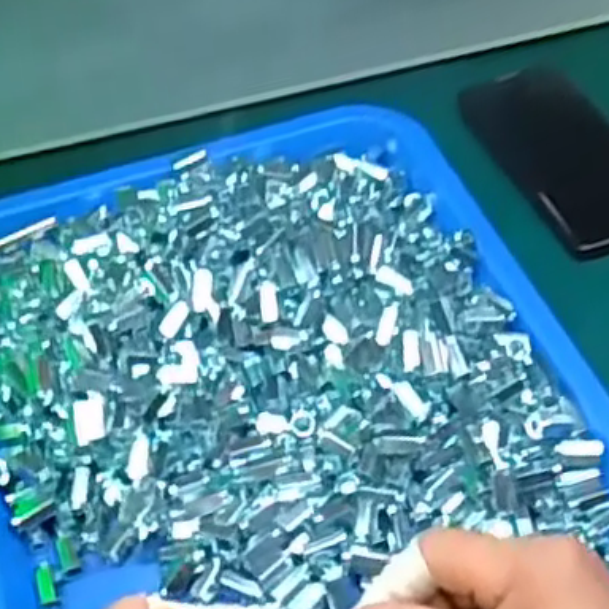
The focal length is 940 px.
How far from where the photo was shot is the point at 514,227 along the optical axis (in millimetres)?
740

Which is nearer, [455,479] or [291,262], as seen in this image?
[455,479]

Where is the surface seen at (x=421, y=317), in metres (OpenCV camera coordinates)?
(0.058, 0.007, 0.470)

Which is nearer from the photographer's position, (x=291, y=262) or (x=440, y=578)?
(x=440, y=578)

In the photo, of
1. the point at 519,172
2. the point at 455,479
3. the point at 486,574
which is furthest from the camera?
the point at 519,172

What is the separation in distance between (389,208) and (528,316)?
0.396 feet

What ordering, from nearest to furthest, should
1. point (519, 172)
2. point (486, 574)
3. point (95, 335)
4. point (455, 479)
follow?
point (486, 574) → point (455, 479) → point (95, 335) → point (519, 172)

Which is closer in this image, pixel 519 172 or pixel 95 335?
pixel 95 335

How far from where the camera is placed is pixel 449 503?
1.422 ft

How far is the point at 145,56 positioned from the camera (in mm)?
634

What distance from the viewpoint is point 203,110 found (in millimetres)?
651

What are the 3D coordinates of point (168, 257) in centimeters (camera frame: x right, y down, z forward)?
(-7.2, -2.3, 51.8)

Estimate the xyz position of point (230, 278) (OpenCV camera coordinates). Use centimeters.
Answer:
(-3.9, -1.3, 51.1)

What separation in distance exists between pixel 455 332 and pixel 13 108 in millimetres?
335

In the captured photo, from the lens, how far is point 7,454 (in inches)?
17.88

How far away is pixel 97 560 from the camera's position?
1.423 feet

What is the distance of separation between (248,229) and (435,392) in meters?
0.142

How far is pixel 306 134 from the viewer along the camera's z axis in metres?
0.593

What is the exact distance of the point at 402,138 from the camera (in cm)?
59.0

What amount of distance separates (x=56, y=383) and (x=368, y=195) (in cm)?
20.8

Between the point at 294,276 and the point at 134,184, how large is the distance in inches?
4.88

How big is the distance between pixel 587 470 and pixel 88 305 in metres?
0.263

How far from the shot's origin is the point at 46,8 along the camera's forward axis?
2.026ft
